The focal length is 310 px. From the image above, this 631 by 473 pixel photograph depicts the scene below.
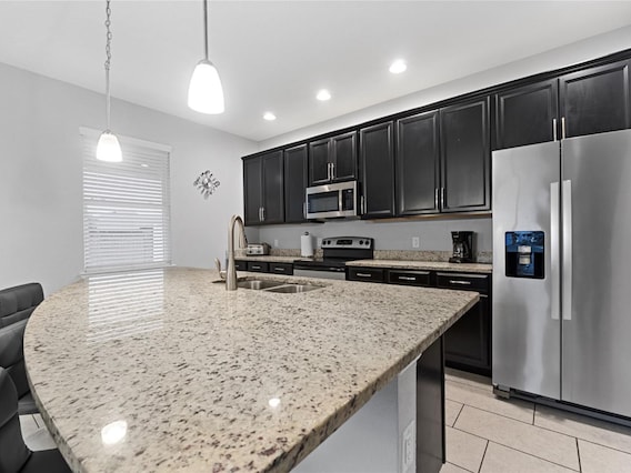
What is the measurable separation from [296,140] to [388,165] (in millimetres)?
1919

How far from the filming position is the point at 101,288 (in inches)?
74.9

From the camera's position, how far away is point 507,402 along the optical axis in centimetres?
218

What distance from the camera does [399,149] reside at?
3255 mm

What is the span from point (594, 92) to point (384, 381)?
9.29ft

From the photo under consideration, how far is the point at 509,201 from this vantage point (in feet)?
7.19

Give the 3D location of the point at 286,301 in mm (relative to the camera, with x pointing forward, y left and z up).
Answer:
(1318, 122, -275)

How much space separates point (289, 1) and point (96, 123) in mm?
2625

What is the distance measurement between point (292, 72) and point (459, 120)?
65.7 inches

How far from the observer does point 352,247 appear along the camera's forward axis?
13.0ft

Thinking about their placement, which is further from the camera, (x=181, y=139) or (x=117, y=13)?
(x=181, y=139)

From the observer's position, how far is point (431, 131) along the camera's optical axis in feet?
9.94

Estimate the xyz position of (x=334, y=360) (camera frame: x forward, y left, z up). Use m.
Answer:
(0.68, -0.04, -0.27)

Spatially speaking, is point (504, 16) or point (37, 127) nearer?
point (504, 16)

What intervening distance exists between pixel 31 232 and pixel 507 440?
4.24 metres

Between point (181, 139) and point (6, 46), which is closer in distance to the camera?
point (6, 46)

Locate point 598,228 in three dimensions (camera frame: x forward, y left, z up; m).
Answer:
(1.86, -1.76, 0.05)

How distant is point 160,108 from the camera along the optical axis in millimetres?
3924

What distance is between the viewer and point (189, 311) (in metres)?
1.19

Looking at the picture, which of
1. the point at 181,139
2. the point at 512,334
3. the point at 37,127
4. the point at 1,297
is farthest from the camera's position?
the point at 181,139

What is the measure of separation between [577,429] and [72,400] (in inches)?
101

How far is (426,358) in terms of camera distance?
121 centimetres

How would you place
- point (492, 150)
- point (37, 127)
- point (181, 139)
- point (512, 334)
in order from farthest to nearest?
point (181, 139) > point (37, 127) > point (492, 150) > point (512, 334)
